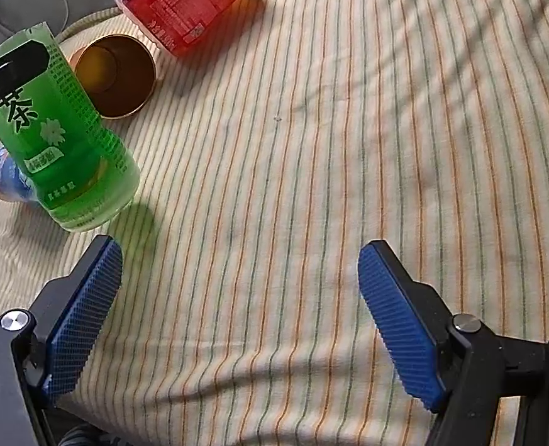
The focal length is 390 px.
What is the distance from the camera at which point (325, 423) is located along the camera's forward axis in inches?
6.02

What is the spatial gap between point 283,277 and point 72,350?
0.121 meters

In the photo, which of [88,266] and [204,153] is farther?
[204,153]

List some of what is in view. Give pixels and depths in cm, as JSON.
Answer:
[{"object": "green cut bottle cup", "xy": [59, 135], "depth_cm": 17.6}]

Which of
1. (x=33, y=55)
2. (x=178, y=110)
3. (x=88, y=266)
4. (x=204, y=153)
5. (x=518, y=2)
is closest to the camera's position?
(x=88, y=266)

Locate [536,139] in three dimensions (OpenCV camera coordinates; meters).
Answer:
(0.121, -0.031, 0.145)

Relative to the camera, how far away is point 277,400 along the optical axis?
0.553ft

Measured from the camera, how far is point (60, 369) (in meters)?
0.070

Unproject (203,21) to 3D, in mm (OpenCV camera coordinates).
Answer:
(-54, -155, 268)

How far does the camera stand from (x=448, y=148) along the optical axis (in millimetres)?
168

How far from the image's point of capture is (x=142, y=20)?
244mm

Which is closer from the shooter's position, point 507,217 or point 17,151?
point 507,217

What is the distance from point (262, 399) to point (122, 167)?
147 mm

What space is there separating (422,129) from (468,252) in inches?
2.56

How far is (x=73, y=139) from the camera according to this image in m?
0.182

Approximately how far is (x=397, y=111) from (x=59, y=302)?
17.3 cm

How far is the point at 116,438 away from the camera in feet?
1.052

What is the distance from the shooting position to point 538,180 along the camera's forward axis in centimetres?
14.1
